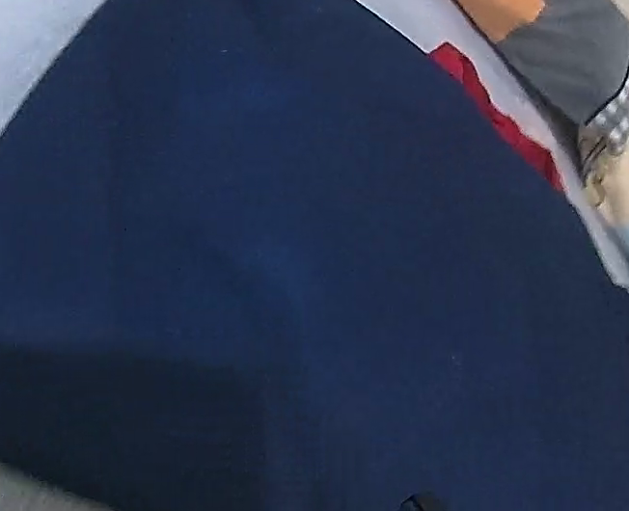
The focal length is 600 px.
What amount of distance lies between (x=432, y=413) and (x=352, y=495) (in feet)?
0.192

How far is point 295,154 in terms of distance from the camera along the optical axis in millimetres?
237

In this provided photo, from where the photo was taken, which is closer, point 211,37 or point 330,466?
point 330,466

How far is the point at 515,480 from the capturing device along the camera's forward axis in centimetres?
27.4

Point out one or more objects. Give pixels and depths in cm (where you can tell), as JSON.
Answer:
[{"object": "red cloth", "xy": [502, 111]}, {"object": "navy garment", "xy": [280, 275], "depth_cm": 20.9}]

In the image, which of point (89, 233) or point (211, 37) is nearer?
point (89, 233)

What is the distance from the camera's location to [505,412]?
28.3 centimetres

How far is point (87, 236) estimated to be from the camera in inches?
6.42

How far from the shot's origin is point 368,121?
0.280 metres

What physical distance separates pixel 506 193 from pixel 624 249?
0.425 m

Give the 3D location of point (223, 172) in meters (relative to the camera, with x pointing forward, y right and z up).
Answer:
(0.208, -0.031, 0.030)

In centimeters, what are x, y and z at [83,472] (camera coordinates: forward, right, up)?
(13.9, -5.9, -5.6)

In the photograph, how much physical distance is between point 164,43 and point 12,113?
69mm

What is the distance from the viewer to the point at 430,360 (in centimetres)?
25.1

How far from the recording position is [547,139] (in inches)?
24.01

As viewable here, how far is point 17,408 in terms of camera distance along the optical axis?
132mm

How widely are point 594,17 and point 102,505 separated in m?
0.639

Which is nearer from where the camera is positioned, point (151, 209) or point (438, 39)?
point (151, 209)
